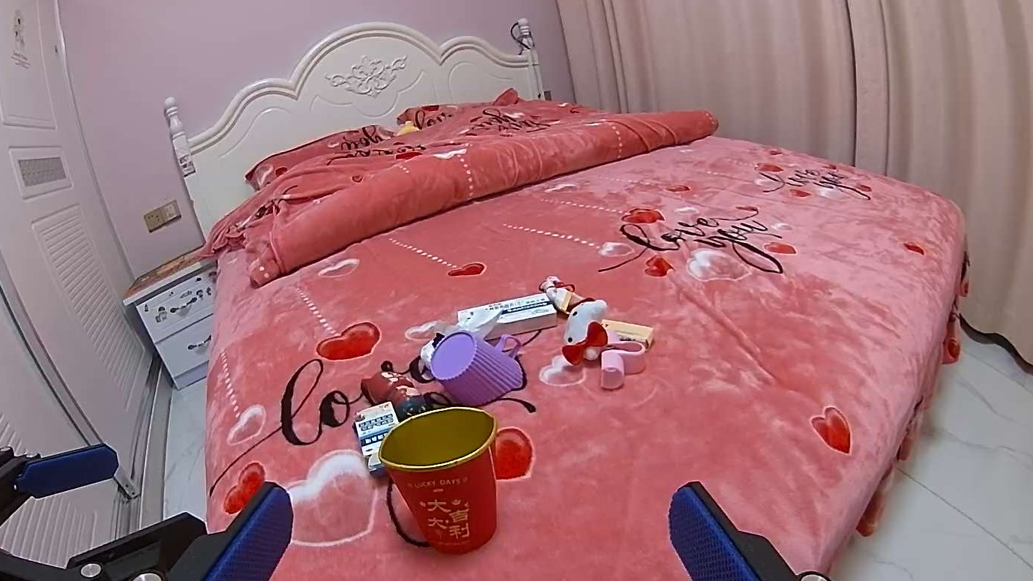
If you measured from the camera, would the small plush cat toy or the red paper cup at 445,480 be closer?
red paper cup
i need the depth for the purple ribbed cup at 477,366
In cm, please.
42
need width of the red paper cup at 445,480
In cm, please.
6
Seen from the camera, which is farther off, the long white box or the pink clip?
long white box
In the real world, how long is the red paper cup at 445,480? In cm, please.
9
